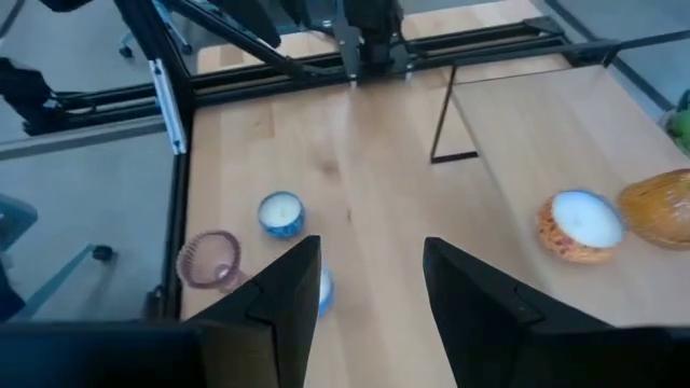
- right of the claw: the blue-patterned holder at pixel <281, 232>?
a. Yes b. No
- b. No
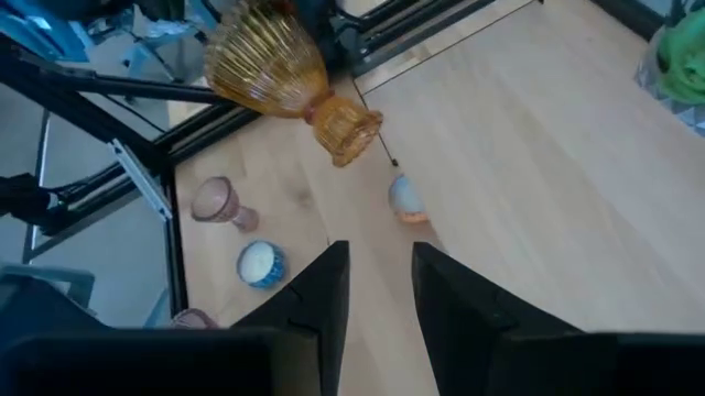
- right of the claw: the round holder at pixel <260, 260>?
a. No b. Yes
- a. No
